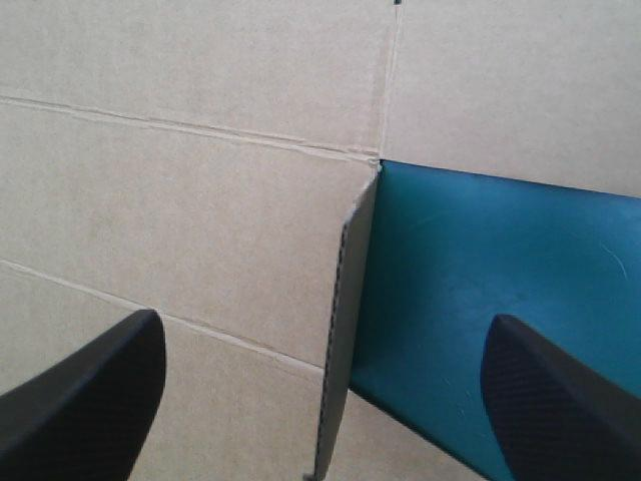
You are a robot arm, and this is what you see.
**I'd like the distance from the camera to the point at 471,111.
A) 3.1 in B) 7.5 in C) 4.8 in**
B

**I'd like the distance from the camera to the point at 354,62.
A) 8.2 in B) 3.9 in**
A

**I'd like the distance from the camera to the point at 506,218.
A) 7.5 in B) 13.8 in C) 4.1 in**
A

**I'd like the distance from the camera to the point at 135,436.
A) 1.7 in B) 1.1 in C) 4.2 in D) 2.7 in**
C

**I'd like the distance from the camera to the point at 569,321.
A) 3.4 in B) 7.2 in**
B

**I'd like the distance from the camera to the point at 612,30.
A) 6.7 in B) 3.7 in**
A

